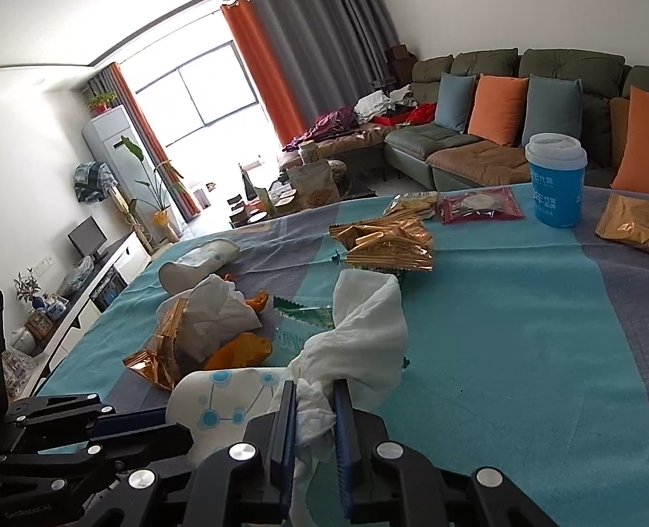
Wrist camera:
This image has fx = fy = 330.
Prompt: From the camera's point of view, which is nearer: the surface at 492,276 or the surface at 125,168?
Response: The surface at 492,276.

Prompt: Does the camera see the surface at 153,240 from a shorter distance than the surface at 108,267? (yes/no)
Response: No.

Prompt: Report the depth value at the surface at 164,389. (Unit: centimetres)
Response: 22 centimeters.

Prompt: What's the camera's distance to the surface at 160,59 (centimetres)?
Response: 289 centimeters.

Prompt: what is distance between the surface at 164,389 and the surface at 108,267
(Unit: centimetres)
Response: 243 centimeters.

